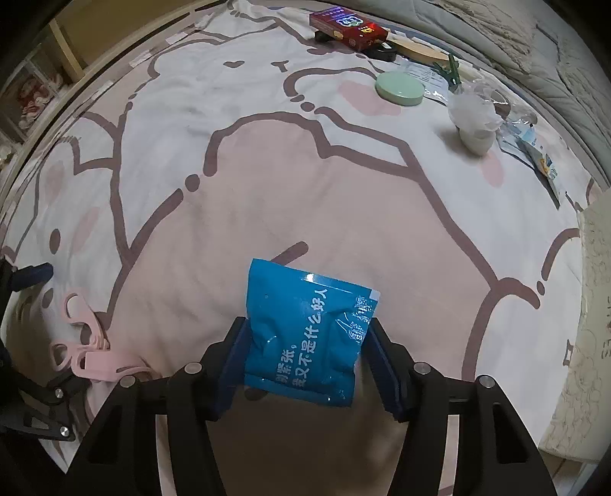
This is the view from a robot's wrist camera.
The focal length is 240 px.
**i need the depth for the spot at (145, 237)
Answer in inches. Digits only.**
4.8

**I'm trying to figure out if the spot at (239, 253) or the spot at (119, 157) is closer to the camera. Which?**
spot at (239, 253)

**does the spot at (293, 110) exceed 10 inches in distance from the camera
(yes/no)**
no

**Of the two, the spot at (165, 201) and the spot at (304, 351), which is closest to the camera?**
spot at (304, 351)

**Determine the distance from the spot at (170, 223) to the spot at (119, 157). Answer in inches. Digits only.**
4.2

